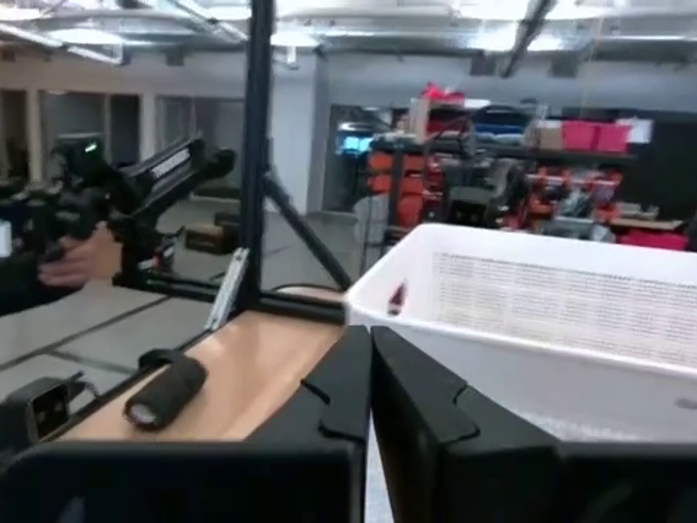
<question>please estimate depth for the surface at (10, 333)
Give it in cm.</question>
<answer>264.4 centimeters from the camera.</answer>
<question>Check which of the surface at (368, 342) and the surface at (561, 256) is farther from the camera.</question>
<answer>It would be the surface at (561, 256).</answer>
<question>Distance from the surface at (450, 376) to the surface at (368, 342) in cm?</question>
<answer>Looks like 2.1 centimeters.</answer>
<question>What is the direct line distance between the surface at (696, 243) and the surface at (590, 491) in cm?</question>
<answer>I get 293.5 centimeters.</answer>
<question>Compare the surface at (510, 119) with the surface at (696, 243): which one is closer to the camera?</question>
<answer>The surface at (696, 243) is closer to the camera.</answer>
